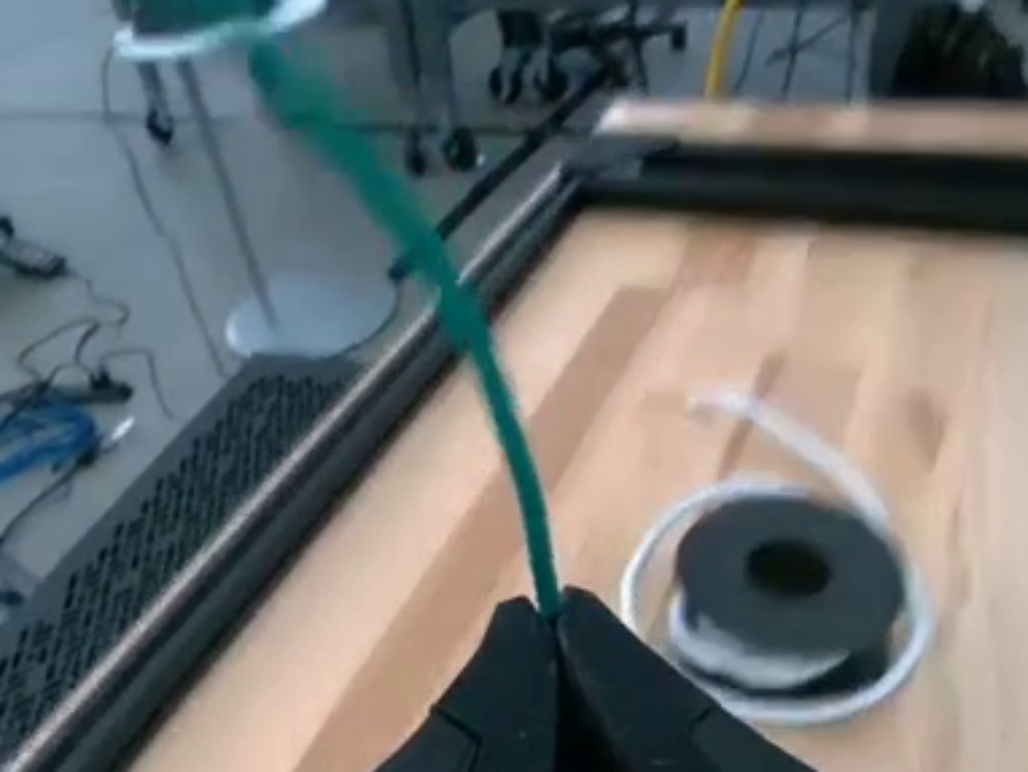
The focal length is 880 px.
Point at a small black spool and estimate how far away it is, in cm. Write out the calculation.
Pixel: (789, 568)
Endpoints: (684, 595), (902, 595)
Size in pixels = 902 - 684 = 218 px
Physical size: about 6.1 cm
Depth = focal length * physical size / size in pixels = 880 * 6.1 / 218 = 24.6 cm
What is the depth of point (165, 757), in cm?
28.8
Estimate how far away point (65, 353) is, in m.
2.04
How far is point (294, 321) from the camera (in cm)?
194.6
